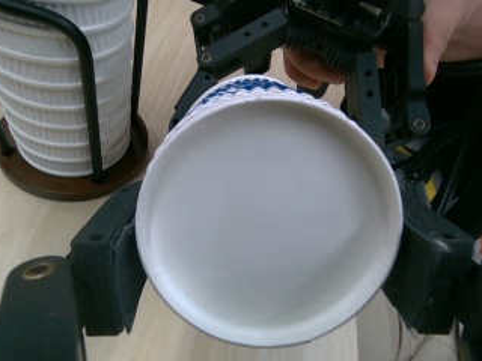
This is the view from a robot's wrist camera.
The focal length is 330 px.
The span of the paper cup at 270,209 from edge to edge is 6.0 cm.
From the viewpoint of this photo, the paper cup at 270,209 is 7.7 cm away.
